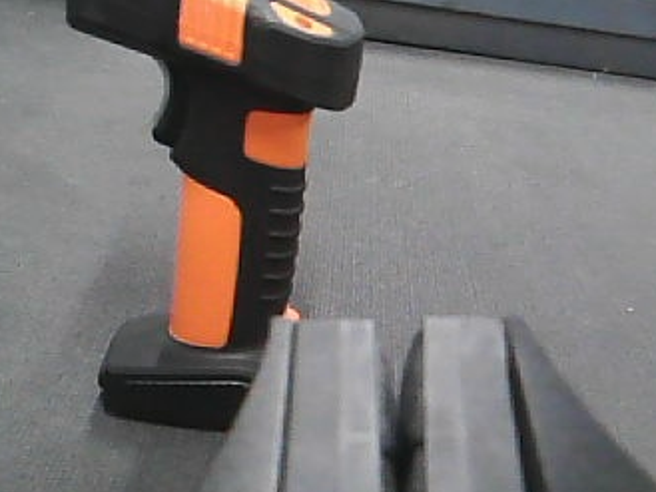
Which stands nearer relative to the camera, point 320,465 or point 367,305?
point 320,465

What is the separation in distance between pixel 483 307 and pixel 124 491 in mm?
207

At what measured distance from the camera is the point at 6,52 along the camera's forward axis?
751 mm

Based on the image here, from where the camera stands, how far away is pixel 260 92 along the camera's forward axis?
1.100 feet

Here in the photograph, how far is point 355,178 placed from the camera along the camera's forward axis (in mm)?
619

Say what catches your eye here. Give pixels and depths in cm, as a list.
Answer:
- scanner gun (222, 158): 35.1 cm

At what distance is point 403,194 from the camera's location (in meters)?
0.607

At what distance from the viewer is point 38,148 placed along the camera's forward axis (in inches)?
23.53

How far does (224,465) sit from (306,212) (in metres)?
0.475

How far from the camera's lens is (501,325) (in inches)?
4.52

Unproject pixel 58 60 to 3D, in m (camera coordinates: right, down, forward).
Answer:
(-0.202, -0.140, 0.747)

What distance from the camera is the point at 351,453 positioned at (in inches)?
3.59

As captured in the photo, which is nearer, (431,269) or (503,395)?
(503,395)

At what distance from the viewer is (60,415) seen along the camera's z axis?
1.259 ft

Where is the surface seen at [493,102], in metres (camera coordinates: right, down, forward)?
(0.137, -0.118, 0.797)

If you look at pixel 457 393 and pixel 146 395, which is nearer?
pixel 457 393

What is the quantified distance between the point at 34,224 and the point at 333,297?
0.518 ft

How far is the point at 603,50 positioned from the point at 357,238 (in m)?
0.488
